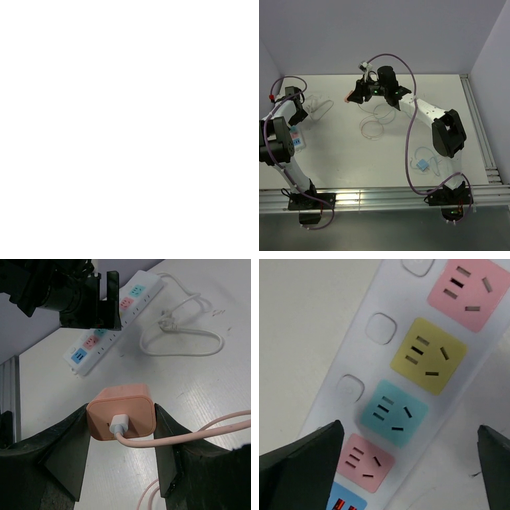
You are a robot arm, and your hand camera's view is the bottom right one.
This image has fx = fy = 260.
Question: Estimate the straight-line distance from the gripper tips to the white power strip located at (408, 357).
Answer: 42 millimetres

